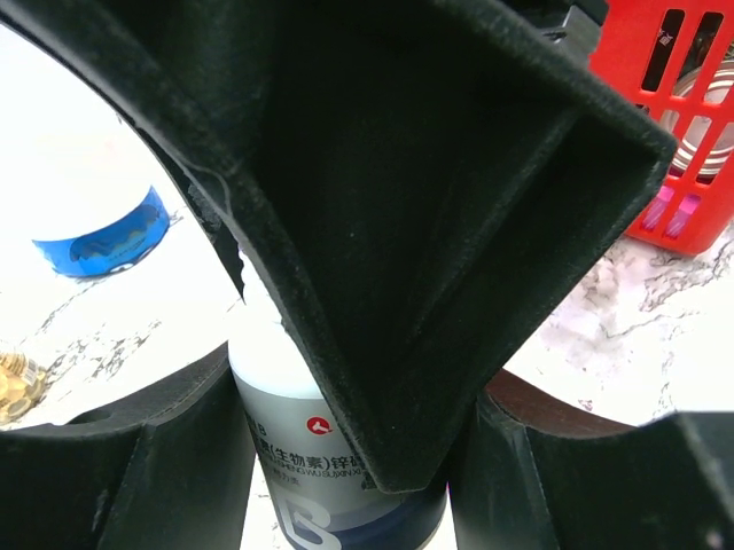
The picture puts the surface at 637,177 at a depth of 0.067 metres.
In camera coordinates, the surface at 712,151 has a depth of 0.244 metres.
The distance from the camera to the surface at 709,309 comes out to 0.279 metres.
The segment joining the surface at 637,177 and the surface at 6,182 has a length of 0.657 metres.
Between the surface at 6,182 and the surface at 602,52, the lens is nearest to the surface at 602,52.
Relative to the surface at 693,44, the surface at 177,323 is further back by 0.132 metres.
Going straight from the surface at 712,151 to the surface at 602,52 covers 0.082 metres.
